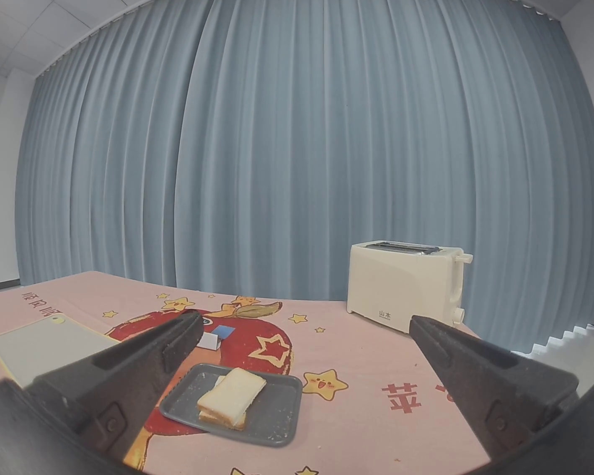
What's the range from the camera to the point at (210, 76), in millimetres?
Roughly 1020 millimetres.
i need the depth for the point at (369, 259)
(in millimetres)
Roughly 430 millimetres from the viewpoint.
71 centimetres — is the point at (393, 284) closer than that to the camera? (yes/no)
Yes.
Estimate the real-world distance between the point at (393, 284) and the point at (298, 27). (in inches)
About 55.2 inches, straight-line.
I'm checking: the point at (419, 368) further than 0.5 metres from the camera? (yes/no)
No.
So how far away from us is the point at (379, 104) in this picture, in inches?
About 35.8 inches from the camera.
